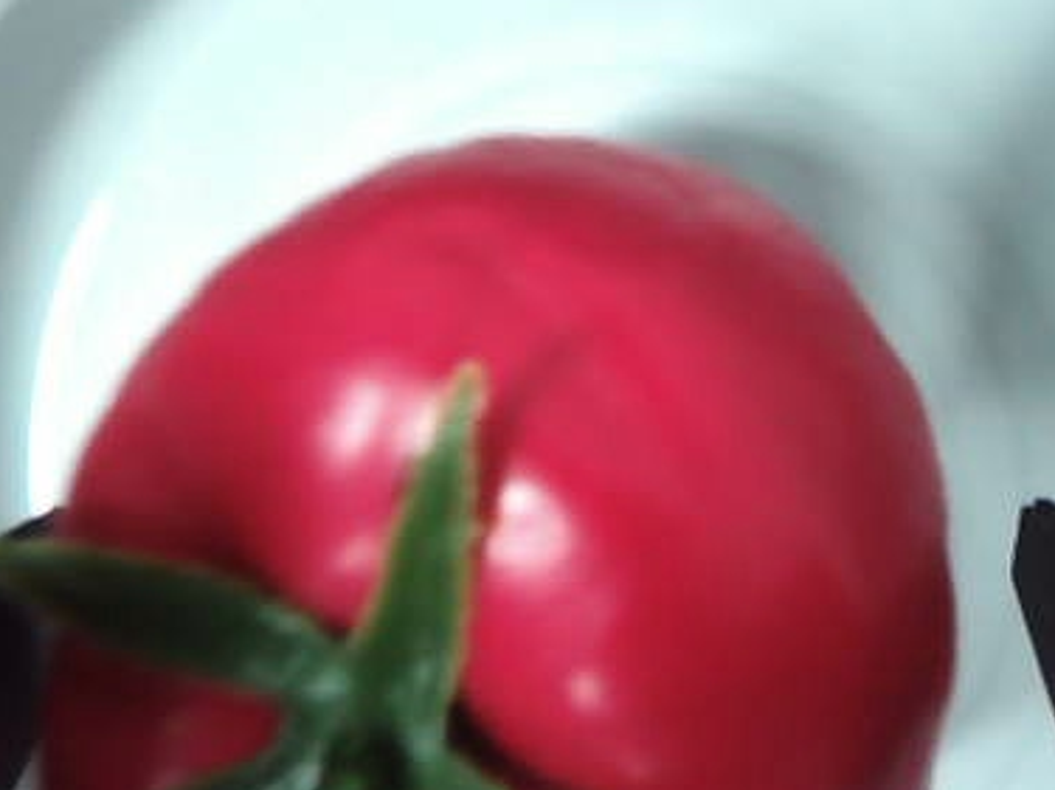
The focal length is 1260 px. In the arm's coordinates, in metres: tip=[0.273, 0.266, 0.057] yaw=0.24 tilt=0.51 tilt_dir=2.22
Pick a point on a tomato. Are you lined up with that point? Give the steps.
Tomato: pixel (710, 667)
Where the gripper would land: (558, 545)
Gap right in the picture: about 0.018 m
Gap up in the picture: about 0.000 m
Picture right, in the arm's axes = (cos(yaw), sin(yaw)) = (cos(0.24), sin(0.24)) = (0.971, 0.238)
Picture up, in the arm's axes = (-sin(yaw), cos(yaw)) = (-0.238, 0.971)
Move = gap right * picture right + gap up * picture up = 0.018 * (0.971, 0.238) + 0.000 * (-0.238, 0.971) = (0.017, 0.004) m
Target = tip + move = (0.273, 0.266) + (0.017, 0.004) = (0.290, 0.270) m
Distance to move = sqrt(0.017^2 + 0.004^2) = 0.017 m
Lined up (within 0.02 m)? 0.017 < 0.02, so yes
